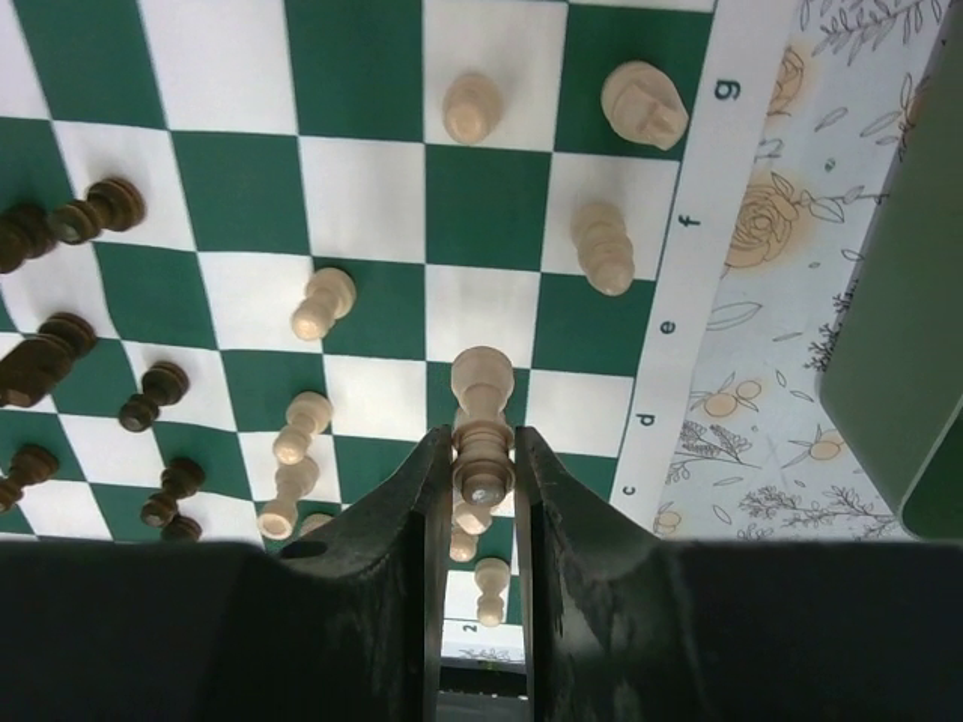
For the slowest grab of the dark brown pawn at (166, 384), should the gripper parked at the left or right edge of the picture be used?
Answer:
right
If the gripper pushed the dark brown pawn sideways away from itself, which way would the dark brown pawn slide, left or right, from the camera's view?
Answer:
left
